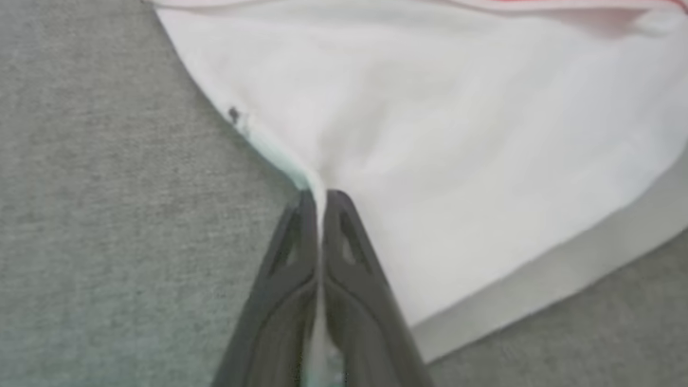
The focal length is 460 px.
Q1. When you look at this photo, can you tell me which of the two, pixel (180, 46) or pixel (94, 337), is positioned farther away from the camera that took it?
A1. pixel (180, 46)

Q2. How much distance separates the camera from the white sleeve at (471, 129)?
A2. approximately 12 centimeters

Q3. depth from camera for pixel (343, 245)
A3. approximately 9 centimeters

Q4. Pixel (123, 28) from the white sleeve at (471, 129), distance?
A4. approximately 10 centimeters

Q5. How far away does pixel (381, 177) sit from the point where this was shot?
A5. approximately 11 centimeters

